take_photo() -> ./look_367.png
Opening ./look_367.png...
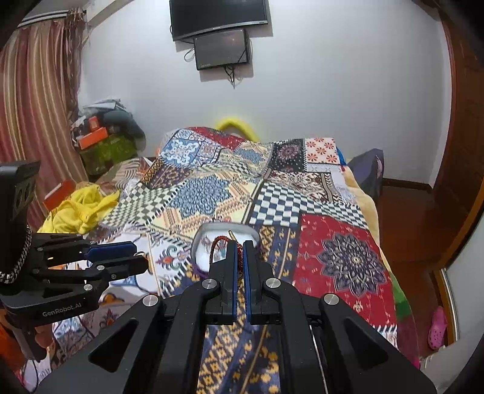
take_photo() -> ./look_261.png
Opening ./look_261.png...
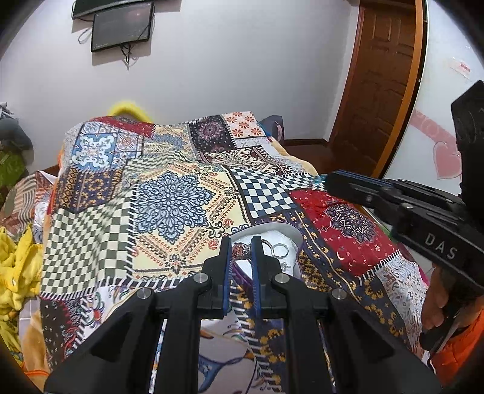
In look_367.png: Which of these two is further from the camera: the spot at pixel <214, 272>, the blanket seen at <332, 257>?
Given the spot at pixel <214, 272> and the blanket seen at <332, 257>, the farther one from the lens is the blanket seen at <332, 257>.

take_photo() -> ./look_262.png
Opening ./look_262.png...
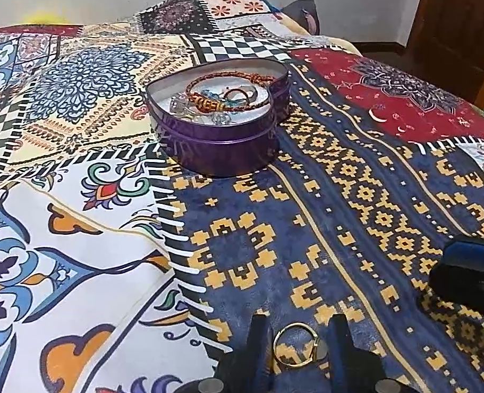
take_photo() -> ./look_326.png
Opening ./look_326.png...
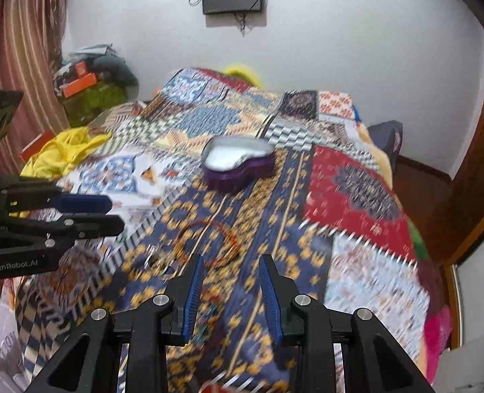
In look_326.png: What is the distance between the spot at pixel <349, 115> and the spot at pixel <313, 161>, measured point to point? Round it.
The real-world distance between the spot at pixel <349, 115> and the spot at pixel <313, 161> is approximately 0.47 meters.

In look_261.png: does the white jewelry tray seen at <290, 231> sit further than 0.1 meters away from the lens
yes

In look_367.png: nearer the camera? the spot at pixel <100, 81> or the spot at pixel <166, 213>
Of the two, the spot at pixel <100, 81> and the spot at pixel <166, 213>, the one nearest the camera is the spot at pixel <166, 213>.

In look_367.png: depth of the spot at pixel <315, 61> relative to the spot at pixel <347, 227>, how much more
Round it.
Relative to the spot at pixel <347, 227>, the spot at pixel <315, 61> is further back by 0.67 meters.

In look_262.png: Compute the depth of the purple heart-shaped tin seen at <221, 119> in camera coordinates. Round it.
In camera coordinates, the purple heart-shaped tin seen at <221, 119> has a depth of 0.17 meters.

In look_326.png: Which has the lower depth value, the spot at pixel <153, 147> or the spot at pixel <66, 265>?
In the depth comparison of the spot at pixel <153, 147> and the spot at pixel <66, 265>, the closer one is the spot at pixel <66, 265>.

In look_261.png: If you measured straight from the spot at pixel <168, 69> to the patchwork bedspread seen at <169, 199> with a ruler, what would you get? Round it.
A straight line from the spot at pixel <168, 69> to the patchwork bedspread seen at <169, 199> would be 1.15 meters long.

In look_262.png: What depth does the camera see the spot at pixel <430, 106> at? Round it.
The depth at the spot at pixel <430, 106> is 0.24 meters.

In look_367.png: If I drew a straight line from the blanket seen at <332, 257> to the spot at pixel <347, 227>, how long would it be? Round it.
A string stretched from the blanket seen at <332, 257> to the spot at pixel <347, 227> would measure 0.09 meters.

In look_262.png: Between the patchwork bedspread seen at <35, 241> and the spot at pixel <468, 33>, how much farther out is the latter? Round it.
The difference in camera distance, the spot at pixel <468, 33> minus the patchwork bedspread seen at <35, 241>, is 1.21 meters.

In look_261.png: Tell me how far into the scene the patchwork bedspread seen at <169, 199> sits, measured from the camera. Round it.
The estimated depth of the patchwork bedspread seen at <169, 199> from the camera is 0.27 meters.

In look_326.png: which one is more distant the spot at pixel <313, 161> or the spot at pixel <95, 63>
Comparing the spot at pixel <313, 161> with the spot at pixel <95, 63>, the object at greater depth is the spot at pixel <95, 63>.

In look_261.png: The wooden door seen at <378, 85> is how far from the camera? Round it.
The wooden door seen at <378, 85> appears at a camera distance of 1.18 meters.

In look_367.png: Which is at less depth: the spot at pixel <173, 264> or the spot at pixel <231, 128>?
Comparing the spot at pixel <173, 264> with the spot at pixel <231, 128>, the nearer to the camera is the spot at pixel <173, 264>.

